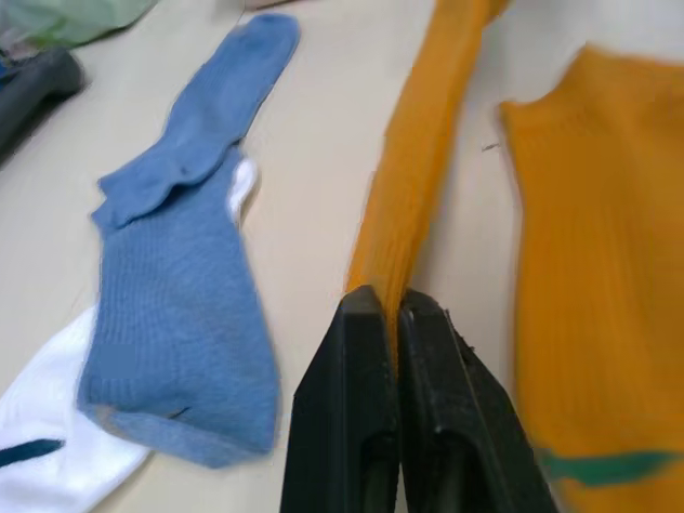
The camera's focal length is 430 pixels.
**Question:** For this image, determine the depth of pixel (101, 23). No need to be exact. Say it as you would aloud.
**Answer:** Forty-seven centimetres.

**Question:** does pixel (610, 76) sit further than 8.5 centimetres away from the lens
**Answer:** Yep.

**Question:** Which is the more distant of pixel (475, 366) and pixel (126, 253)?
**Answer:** Pixel (126, 253).

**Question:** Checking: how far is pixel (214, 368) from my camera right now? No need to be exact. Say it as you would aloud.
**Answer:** Eighteen centimetres.

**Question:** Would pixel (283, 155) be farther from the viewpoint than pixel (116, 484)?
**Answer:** Yep.

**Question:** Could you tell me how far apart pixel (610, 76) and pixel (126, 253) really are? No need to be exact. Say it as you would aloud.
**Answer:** Twenty-six centimetres.

